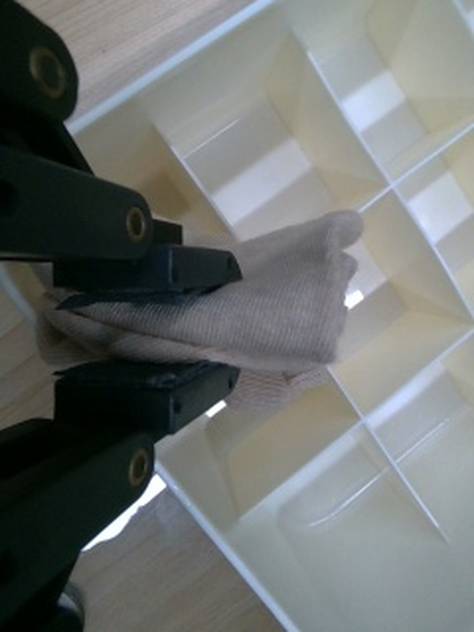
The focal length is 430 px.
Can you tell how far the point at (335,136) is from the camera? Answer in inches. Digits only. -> 6.4
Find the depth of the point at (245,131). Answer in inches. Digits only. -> 7.3
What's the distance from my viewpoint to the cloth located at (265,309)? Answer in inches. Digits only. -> 3.4
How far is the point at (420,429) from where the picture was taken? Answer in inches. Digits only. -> 8.7
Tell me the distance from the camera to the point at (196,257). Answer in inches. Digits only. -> 3.2
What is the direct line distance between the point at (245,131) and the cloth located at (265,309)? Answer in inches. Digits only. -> 5.0
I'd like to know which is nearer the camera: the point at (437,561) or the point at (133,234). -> point at (133,234)
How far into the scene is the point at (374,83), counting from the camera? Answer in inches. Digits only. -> 7.6
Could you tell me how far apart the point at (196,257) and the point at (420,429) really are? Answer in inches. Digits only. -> 7.3
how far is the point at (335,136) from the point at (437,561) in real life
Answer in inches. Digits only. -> 6.7
